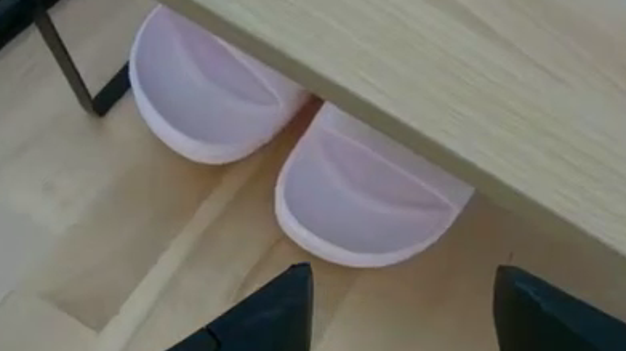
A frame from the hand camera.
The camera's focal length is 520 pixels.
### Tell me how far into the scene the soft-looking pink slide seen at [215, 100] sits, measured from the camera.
Roughly 10.3 inches

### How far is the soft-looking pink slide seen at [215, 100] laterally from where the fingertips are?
Left by 3.2 inches

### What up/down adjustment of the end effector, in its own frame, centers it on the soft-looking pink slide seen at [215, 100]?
Up by 0.5 inches

